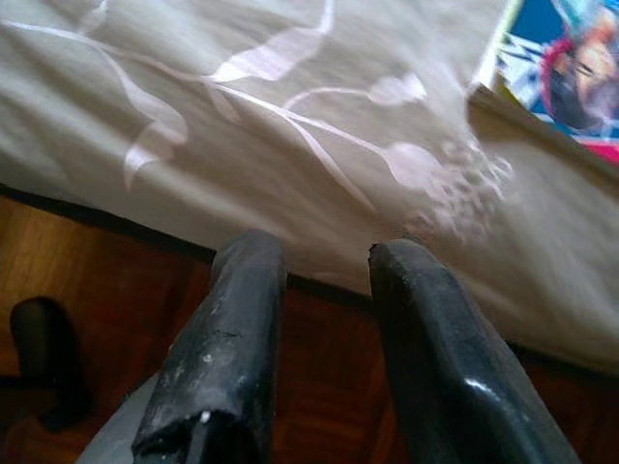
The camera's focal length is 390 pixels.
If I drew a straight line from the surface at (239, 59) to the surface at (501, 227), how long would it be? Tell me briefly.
~0.156 meters

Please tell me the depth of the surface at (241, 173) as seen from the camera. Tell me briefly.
Roughly 0.191 meters.

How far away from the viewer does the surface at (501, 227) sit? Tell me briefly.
0.199 meters or so.

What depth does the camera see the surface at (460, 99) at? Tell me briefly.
The surface at (460, 99) sits about 0.189 meters away.

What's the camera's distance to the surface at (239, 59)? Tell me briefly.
Roughly 0.178 meters from the viewpoint.

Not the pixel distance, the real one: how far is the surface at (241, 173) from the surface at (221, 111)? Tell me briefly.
About 0.031 meters.

